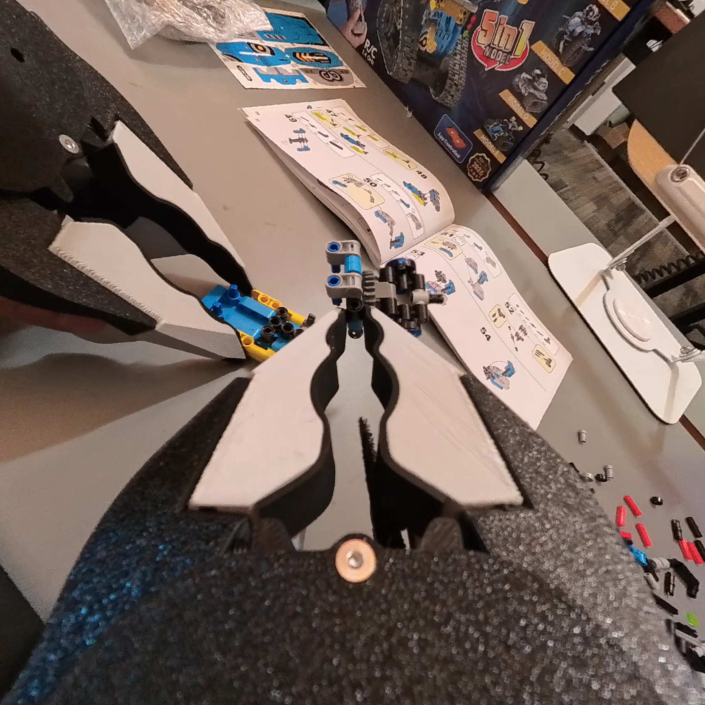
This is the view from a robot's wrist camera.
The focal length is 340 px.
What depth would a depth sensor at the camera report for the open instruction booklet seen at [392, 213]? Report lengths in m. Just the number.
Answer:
0.280
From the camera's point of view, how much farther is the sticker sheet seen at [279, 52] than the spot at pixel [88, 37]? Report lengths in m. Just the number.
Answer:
0.099
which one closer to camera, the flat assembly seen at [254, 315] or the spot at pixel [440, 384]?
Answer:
spot at pixel [440, 384]
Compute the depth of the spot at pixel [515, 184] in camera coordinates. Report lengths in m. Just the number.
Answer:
0.453
